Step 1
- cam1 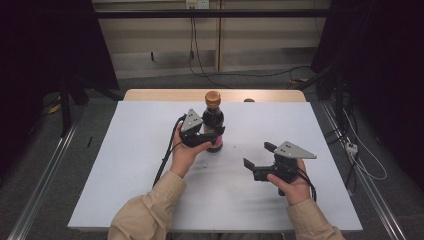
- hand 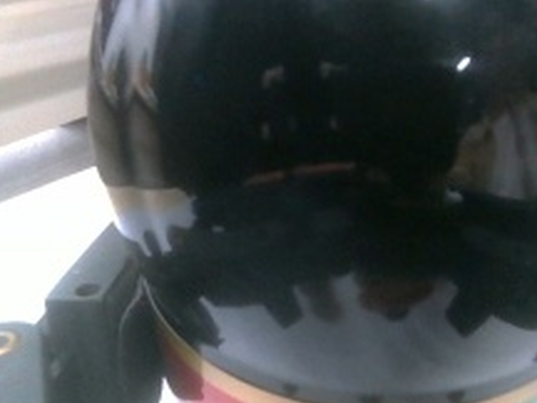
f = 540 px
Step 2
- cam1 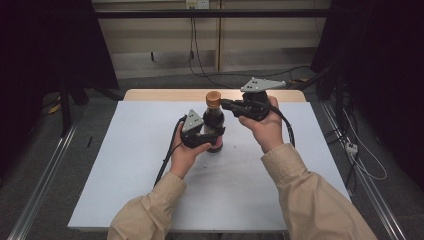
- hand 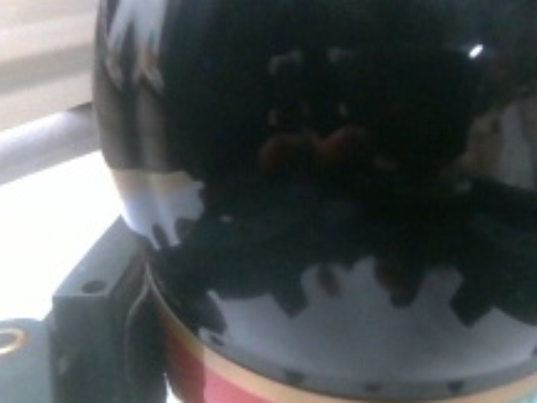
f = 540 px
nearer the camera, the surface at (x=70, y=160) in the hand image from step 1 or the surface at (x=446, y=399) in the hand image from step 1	The surface at (x=446, y=399) in the hand image from step 1
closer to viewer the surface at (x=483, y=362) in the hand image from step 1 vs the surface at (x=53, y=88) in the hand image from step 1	The surface at (x=483, y=362) in the hand image from step 1
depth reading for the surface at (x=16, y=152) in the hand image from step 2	160 centimetres
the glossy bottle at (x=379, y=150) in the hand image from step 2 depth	5 centimetres
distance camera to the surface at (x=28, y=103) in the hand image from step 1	144 centimetres
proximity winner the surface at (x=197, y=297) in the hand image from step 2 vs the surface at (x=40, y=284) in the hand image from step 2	The surface at (x=197, y=297) in the hand image from step 2
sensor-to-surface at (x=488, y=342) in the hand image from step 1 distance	6 centimetres
